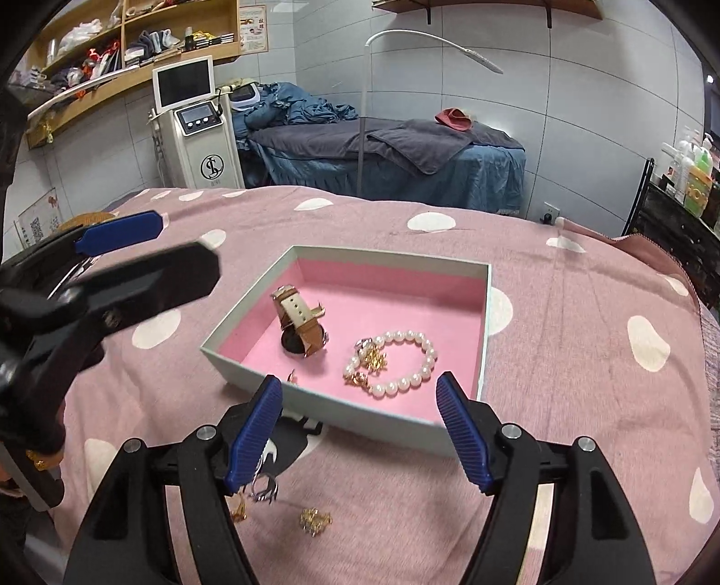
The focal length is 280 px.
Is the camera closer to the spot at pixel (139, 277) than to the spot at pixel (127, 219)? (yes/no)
yes
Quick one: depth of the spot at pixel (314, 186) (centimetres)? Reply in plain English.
That's 120.5cm.
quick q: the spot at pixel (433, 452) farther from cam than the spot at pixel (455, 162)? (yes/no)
no
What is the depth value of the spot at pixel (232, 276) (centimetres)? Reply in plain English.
Close to 32.5cm.
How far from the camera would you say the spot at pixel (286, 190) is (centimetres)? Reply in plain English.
Approximately 51.5cm.
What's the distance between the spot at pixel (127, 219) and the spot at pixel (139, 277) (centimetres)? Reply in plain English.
Best guess: 10.6cm.
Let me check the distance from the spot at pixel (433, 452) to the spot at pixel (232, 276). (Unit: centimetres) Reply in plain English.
Roughly 29.6cm.
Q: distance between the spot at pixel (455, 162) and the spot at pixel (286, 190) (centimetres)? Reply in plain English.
Somewhere around 50.0cm.
